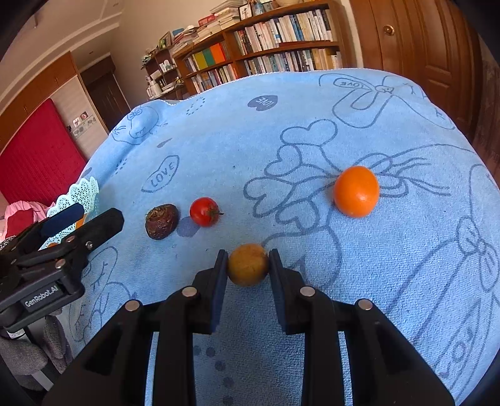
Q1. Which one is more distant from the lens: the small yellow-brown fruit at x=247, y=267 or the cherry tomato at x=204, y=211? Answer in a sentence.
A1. In this photo, of the small yellow-brown fruit at x=247, y=267 and the cherry tomato at x=204, y=211, the more distant one is the cherry tomato.

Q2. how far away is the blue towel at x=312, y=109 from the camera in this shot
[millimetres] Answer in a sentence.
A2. Along the camera's viewing axis, the blue towel at x=312, y=109 is 261 mm out.

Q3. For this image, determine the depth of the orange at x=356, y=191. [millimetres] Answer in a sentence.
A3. From the lens, the orange at x=356, y=191 is about 121 mm away.

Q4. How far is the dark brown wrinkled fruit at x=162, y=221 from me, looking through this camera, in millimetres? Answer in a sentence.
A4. In this image, the depth of the dark brown wrinkled fruit at x=162, y=221 is roughly 176 mm.

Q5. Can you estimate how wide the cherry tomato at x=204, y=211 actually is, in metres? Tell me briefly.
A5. The cherry tomato at x=204, y=211 measures 0.027 m across.

